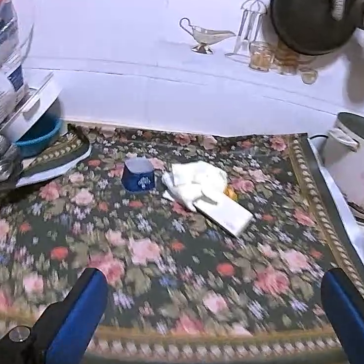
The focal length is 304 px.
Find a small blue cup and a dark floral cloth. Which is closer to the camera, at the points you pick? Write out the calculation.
Small blue cup: at (138, 174), depth ≈ 56.3 cm
Dark floral cloth: at (164, 248), depth ≈ 47.3 cm
Compare the depths: 47.3 < 56.3
Closer to the camera: dark floral cloth
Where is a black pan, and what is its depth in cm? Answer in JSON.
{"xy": [312, 6], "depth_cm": 53.6}
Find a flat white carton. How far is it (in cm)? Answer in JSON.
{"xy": [226, 212], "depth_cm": 53.6}
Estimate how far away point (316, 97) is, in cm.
74.5
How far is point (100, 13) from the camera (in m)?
0.567
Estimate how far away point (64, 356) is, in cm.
7.3
